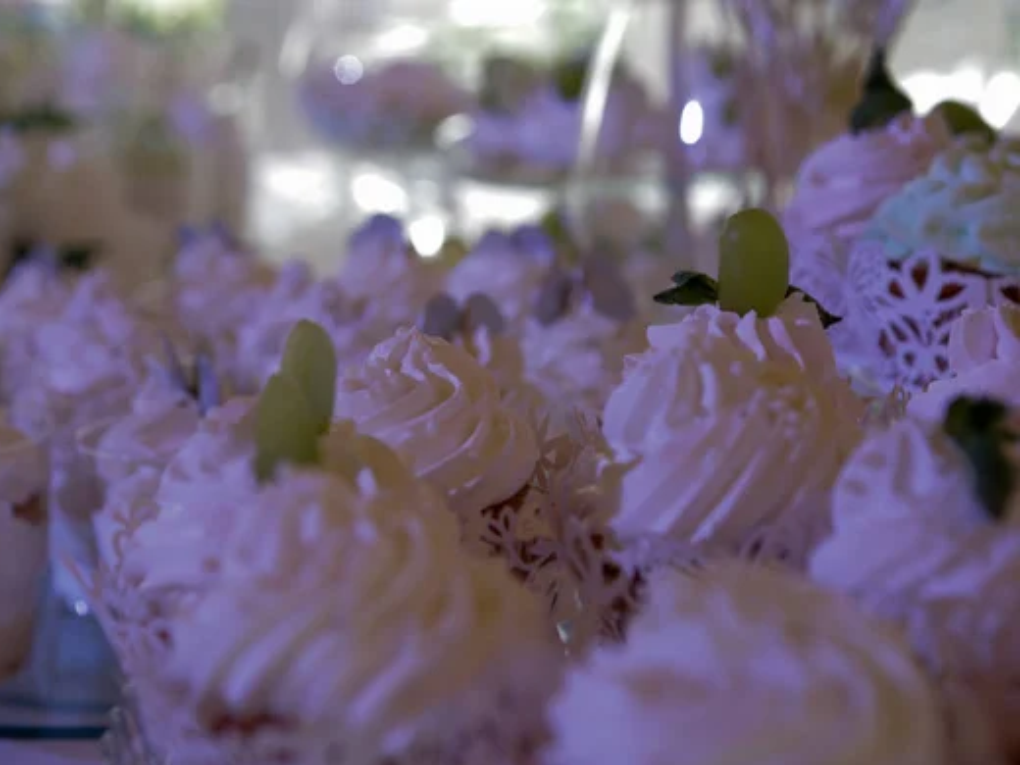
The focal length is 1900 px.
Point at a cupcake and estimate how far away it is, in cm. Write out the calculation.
Position in the image: (732, 410)
Edges: (713, 544), (764, 214)
Size in the image = sqrt((764 - 713)**2 + (544 - 214)**2) = 334 px
Actual size ~ 6.4 cm
Depth = focal length * actual size / size in the image = 1900 * 6.4 / 334 = 36.4 cm
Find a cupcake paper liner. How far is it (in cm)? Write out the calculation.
Position in the image: (595, 552)
Edges: (465, 532), (811, 552)
Size in the image = sqrt((811 - 465)**2 + (552 - 532)**2) = 347 px
Actual size ~ 6.9 cm
Depth = focal length * actual size / size in the image = 1900 * 6.9 / 347 = 37.8 cm
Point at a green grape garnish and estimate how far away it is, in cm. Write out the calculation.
Position in the image: (297, 403)
Edges: (269, 481), (318, 326)
Size in the image = sqrt((318 - 269)**2 + (481 - 326)**2) = 163 px
Actual size ~ 2.8 cm
Depth = focal length * actual size / size in the image = 1900 * 2.8 / 163 = 32.6 cm
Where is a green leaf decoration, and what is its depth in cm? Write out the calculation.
Position in the image: (709, 295)
Edges: (654, 295), (840, 318)
Size in the image = sqrt((840 - 654)**2 + (318 - 295)**2) = 187 px
Actual size ~ 3.9 cm
Depth = focal length * actual size / size in the image = 1900 * 3.9 / 187 = 39.6 cm
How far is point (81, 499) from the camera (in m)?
0.500
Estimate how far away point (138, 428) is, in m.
0.471
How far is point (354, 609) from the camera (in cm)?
30.9
